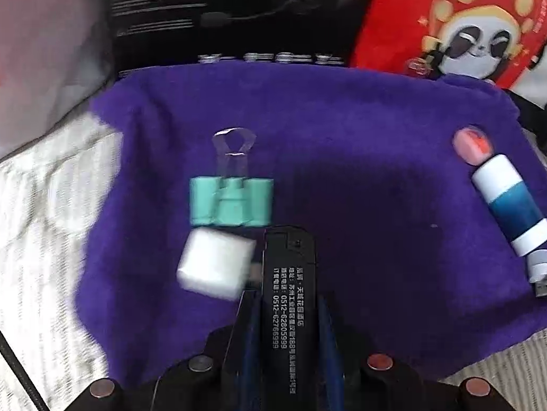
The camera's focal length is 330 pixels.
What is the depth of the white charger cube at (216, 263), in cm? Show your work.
Actual span ≈ 3.2 cm
Edge pixels: (182, 254), (249, 272)
Apparent span = √((249 − 182)² + (272 − 254)²) = 69 px
Depth = focal length × actual span ÷ apparent span = 330 × 3.2 ÷ 69 = 15.3 cm
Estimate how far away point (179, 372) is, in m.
0.073
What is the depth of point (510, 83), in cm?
30.8
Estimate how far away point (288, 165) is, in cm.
21.0
